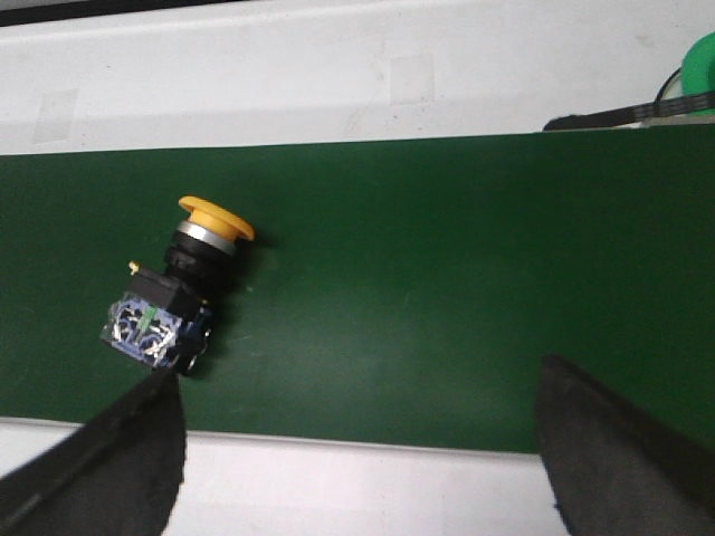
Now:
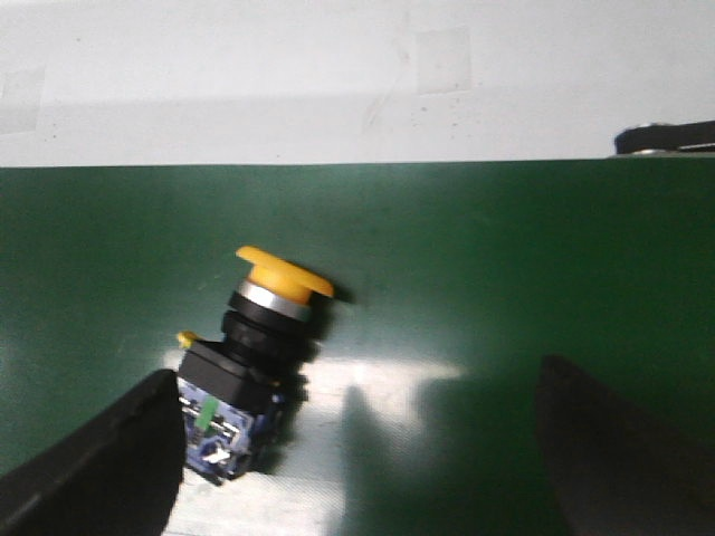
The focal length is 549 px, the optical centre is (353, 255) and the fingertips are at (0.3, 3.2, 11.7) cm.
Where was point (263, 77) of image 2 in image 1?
[262, 94]
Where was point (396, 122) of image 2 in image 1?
[372, 127]
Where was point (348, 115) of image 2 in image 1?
[331, 123]
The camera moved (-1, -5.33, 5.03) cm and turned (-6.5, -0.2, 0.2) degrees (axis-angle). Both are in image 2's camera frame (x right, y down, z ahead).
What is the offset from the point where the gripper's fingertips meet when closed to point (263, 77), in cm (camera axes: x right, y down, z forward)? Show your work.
Same point in image 1: (262, 94)
Lens distortion: small
Corrected for the turn = (262, 94) rotated by (6.5, 0.2, -0.2) degrees = (260, 24)
Shift in y = 24 - 77 = -53 px
Pixels from centre = 24 - 255 = -231 px
Depth = (focal length * move down - pixels from centre * move ahead) / shift = (549 * (-5.33) - (-231) * 5.03) / (-53) = (-2926.17 - (-1161.93)) / (-53) = -1764.24 / (-53) = 33.3 cm
Right of the camera = (x - centre x) * depth / focal length = (263 - 353) * 33.3 / 549 = -5.5 cm
Down from the camera = (y - centre y) * depth / focal length = (77 - 255) * 33.3 / 549 = -10.8 cm
From the fingertips = (right, down, depth) - fingertips = (-5.5, -10.8, 33.3) - (0.3, 3.2, 11.7) = (-5.8, -14.0, 21.6) cm
Between the fingers? no
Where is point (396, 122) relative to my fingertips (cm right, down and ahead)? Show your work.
Same point in image 1: (372, 127)
Lens distortion: small
Corrected for the turn = (372, 127) rotated by (6.5, 0.2, -0.2) degrees = (374, 59)
Shift in y = 59 - 122 = -63 px
Pixels from centre = 59 - 255 = -196 px
Depth = (focal length * move down - pixels from centre * move ahead) / shift = (549 * (-5.33) - (-196) * 5.03) / (-63) = (-2926.17 - (-985.88)) / (-63) = -1940.29 / (-63) = 30.8 cm
Right of the camera = (x - centre x) * depth / focal length = (396 - 353) * 30.8 / 549 = 2.4 cm
Down from the camera = (y - centre y) * depth / focal length = (122 - 255) * 30.8 / 549 = -7.5 cm
From the fingertips = (right, down, depth) - fingertips = (2.4, -7.5, 30.8) - (0.3, 3.2, 11.7) = (2.1, -10.7, 19.1) cm
Between the fingers? no
